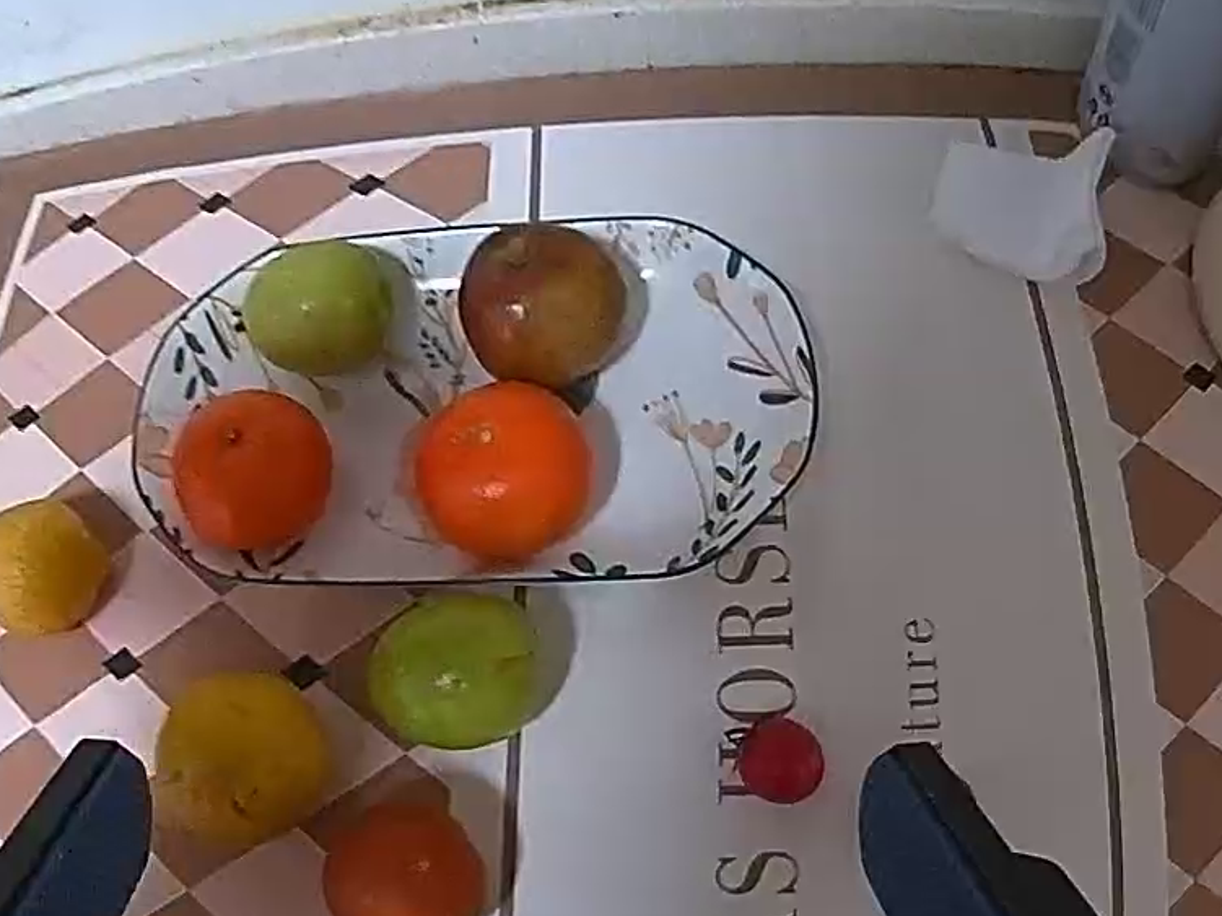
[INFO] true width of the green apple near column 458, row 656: 6 cm
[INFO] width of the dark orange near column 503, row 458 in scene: 6 cm
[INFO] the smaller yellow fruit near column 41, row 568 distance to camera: 37 cm
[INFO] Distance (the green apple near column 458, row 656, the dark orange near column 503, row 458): 7 cm
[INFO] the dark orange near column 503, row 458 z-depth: 34 cm
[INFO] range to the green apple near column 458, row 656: 32 cm
